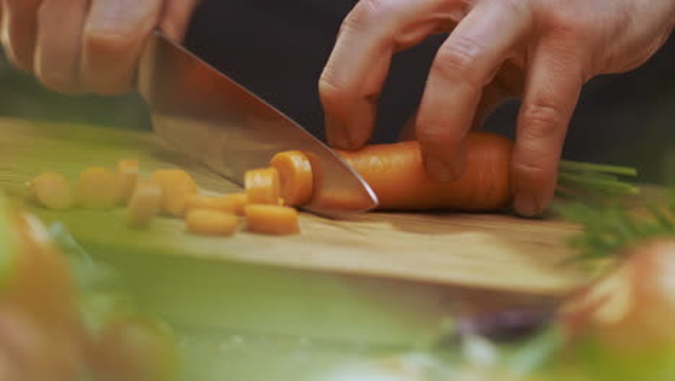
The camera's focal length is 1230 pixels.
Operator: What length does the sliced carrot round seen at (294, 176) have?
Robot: around 0.9 inches
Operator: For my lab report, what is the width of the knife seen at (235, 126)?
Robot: around 1.6 inches
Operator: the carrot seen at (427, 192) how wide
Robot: around 1.2 inches
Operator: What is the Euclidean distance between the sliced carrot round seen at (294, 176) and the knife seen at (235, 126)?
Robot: around 2.2 inches
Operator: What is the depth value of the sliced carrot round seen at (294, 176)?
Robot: around 21.0 inches
